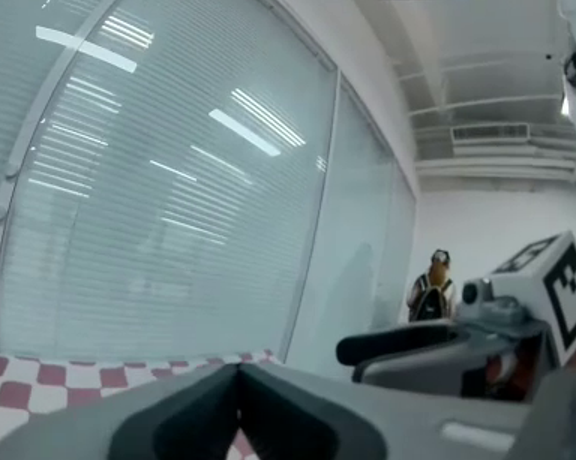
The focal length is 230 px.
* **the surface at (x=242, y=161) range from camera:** 0.759 metres
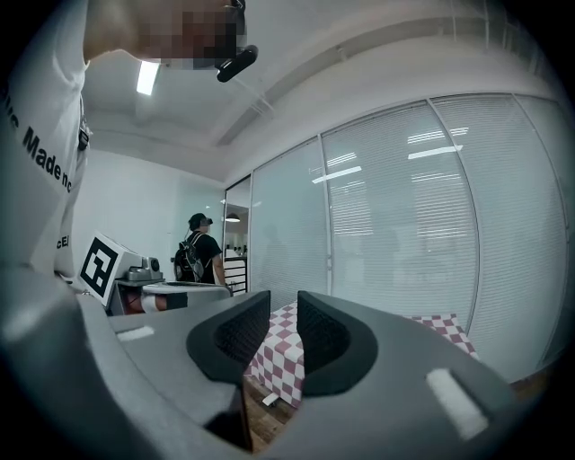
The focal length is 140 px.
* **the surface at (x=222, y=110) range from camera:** 1.716 metres
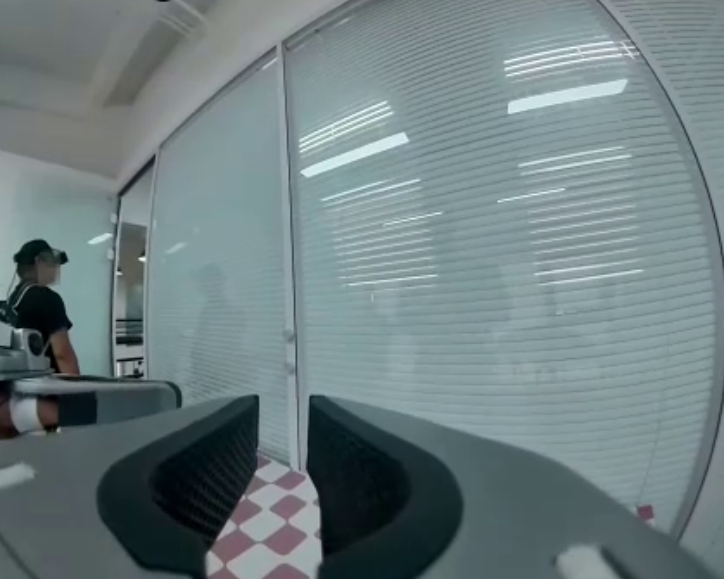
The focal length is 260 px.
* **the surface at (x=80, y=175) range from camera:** 1.260 metres
